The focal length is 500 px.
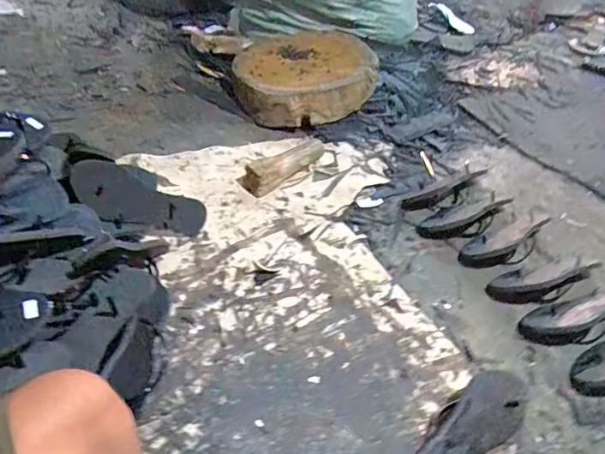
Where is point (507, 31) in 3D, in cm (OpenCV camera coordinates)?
(80.9, -77.2, 197.9)

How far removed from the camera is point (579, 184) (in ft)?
3.96

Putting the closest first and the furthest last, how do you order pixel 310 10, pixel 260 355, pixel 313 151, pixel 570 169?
pixel 260 355
pixel 313 151
pixel 570 169
pixel 310 10

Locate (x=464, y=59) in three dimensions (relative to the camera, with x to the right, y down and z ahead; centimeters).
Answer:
(54.5, -56.5, 169.4)

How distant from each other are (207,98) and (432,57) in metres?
0.74

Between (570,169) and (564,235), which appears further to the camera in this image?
(570,169)

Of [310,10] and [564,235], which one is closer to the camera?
[564,235]

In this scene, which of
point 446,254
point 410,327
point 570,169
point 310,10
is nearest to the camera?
point 410,327

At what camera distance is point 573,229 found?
107.0cm

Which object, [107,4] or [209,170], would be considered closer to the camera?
[209,170]

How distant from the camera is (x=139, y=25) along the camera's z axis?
1.48 m

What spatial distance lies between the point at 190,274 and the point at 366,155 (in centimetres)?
53.2

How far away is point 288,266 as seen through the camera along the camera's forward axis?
89.5cm

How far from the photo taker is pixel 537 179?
1210 mm

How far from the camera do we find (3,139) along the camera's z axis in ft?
2.28

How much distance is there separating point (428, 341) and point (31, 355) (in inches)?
22.55

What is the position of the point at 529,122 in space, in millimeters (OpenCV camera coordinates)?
(630, -292, 1396)

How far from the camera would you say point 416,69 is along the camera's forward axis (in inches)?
57.15

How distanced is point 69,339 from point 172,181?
45.7 centimetres

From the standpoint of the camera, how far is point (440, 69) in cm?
152.0

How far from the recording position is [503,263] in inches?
38.21

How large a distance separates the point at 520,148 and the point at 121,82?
104.8cm

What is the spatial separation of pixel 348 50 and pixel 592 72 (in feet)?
3.00
